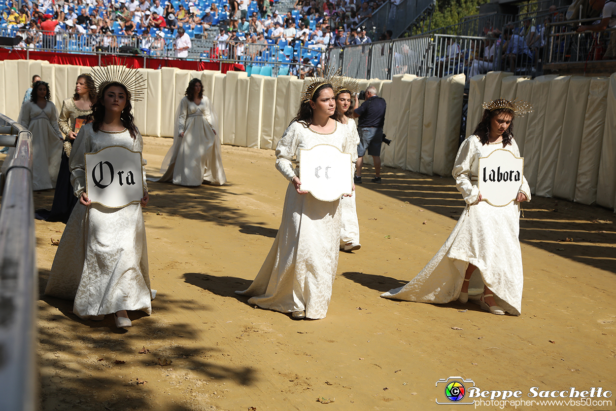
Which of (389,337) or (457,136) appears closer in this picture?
(389,337)

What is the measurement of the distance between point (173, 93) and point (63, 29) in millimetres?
9180

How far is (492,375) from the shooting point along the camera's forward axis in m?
4.41

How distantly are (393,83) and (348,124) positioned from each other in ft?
33.4

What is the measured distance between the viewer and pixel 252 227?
9266 mm

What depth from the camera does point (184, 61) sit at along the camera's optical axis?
859 inches

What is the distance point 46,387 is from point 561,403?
11.3 ft

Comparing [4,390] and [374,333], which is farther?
[374,333]

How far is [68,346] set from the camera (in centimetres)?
439

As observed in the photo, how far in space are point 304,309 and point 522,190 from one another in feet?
8.22

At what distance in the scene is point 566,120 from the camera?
1221 centimetres

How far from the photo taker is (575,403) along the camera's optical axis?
4.07 metres

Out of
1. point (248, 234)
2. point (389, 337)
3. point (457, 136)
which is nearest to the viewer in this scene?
point (389, 337)

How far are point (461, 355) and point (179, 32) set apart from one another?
2155 cm

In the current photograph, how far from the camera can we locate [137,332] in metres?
4.82

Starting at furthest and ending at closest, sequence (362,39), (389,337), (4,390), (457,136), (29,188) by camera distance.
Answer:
(362,39)
(457,136)
(389,337)
(29,188)
(4,390)

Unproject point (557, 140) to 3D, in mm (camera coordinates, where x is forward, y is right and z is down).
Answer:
(12438, 5277, -1375)

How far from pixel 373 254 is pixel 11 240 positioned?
24.0ft

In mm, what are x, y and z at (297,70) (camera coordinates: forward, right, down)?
(22047, -397, -5042)

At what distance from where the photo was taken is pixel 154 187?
12.1m

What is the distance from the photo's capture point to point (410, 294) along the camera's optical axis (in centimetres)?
613

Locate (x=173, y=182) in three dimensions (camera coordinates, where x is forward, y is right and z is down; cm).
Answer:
(1258, -288, -48)

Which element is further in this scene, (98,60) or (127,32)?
(127,32)
